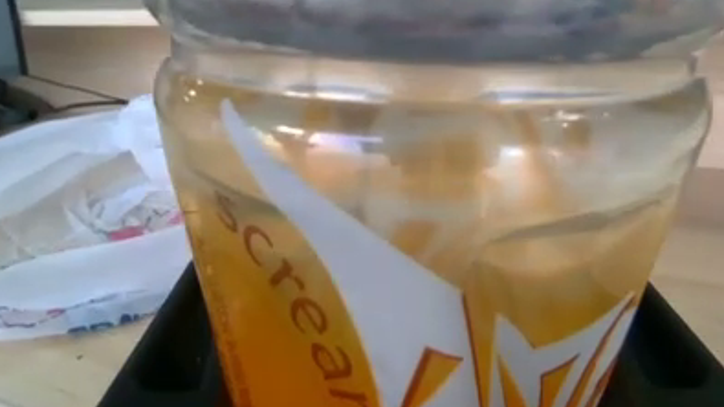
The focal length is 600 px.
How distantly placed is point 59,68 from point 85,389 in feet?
2.277

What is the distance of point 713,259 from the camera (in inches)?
18.36

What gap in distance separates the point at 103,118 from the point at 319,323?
0.608m

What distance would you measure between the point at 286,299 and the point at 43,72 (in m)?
1.024

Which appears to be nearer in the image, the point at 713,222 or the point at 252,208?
the point at 252,208

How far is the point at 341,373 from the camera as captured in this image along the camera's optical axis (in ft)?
0.231

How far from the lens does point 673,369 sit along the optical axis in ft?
0.268

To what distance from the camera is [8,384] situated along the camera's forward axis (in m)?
0.406

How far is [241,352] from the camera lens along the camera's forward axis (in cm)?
7.6

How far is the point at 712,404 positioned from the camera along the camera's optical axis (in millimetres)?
74

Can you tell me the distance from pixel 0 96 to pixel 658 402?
1.078m

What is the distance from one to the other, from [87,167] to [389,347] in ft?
2.080

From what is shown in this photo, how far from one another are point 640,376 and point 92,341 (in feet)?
1.412

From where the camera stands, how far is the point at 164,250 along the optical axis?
455mm

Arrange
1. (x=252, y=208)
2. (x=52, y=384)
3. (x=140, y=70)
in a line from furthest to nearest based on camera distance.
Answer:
(x=140, y=70) > (x=52, y=384) > (x=252, y=208)

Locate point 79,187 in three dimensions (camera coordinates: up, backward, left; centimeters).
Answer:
(1.6, -63.1, 29.7)

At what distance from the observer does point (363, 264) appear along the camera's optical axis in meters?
0.065

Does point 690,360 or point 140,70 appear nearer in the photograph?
point 690,360

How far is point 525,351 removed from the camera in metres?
0.070

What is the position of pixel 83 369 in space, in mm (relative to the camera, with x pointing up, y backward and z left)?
(-115, -407, 192)

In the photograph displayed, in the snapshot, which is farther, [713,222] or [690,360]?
[713,222]

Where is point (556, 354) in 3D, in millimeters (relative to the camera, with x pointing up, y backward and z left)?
(-18, -72, -23)

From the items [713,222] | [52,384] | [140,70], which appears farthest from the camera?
[140,70]
